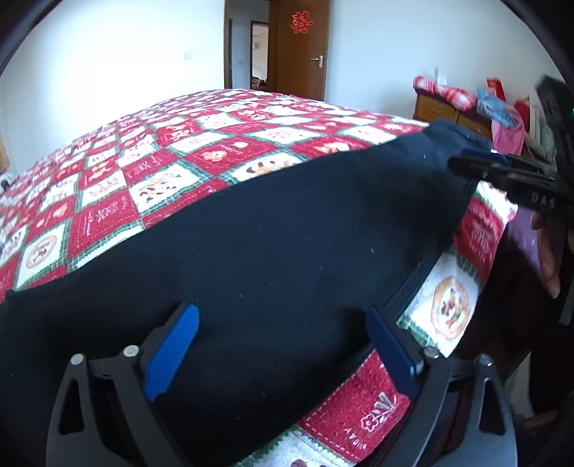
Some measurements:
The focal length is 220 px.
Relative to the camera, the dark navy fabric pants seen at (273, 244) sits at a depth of 143 mm.
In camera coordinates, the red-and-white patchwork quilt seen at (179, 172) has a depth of 233 mm.
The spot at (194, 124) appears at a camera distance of 413 mm.
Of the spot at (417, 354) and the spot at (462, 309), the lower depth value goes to the spot at (417, 354).
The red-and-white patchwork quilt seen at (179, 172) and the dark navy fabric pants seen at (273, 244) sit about 169 mm from each other.
